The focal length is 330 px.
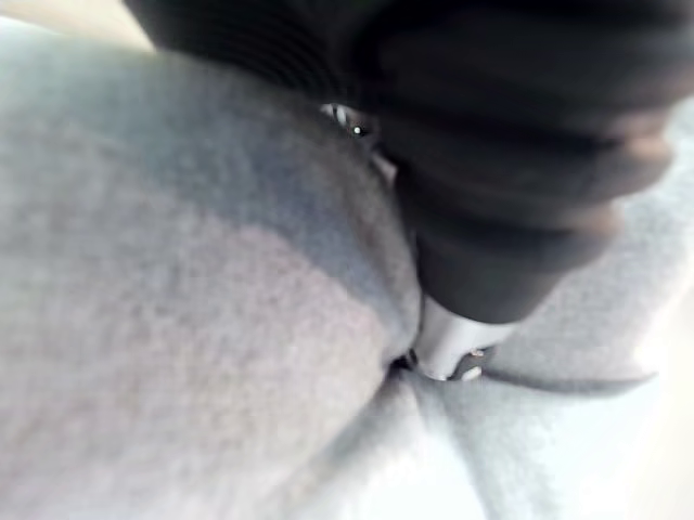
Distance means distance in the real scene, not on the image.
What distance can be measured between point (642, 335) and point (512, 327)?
0.04 metres

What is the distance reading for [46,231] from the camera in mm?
46

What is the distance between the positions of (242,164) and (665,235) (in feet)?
0.31

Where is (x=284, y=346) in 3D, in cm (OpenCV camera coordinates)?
(-1.3, 1.4, 6.2)

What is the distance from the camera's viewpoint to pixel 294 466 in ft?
0.22

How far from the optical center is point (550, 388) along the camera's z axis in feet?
0.32

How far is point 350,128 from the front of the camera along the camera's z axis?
75mm

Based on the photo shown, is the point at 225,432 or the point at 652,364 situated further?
the point at 652,364

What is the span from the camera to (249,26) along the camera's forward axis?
0.197 feet

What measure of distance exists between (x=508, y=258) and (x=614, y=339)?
2.16 inches

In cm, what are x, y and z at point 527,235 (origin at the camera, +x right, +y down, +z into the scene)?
(2.8, -0.6, 5.4)

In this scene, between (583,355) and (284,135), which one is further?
(583,355)

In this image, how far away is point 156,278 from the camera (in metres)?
0.05

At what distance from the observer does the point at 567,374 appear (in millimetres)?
93

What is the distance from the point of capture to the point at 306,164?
0.225 feet

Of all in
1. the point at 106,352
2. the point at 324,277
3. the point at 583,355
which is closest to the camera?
the point at 106,352

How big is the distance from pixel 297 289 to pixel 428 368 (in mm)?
51

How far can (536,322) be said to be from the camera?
8.9 centimetres

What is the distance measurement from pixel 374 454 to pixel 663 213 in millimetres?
87

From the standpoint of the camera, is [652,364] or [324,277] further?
[652,364]

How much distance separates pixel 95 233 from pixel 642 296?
4.47 inches

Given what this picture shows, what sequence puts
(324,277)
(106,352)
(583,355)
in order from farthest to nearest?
(583,355), (324,277), (106,352)

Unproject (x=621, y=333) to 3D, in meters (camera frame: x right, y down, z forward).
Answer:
(0.069, 0.016, 0.085)
